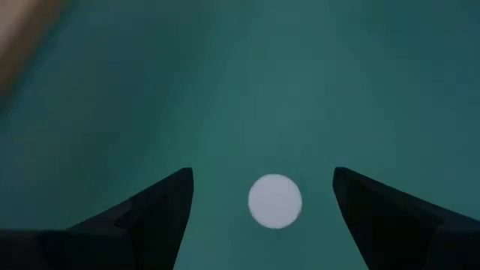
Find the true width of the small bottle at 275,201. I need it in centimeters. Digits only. 3.3
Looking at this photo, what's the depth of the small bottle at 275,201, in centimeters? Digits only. 14.7
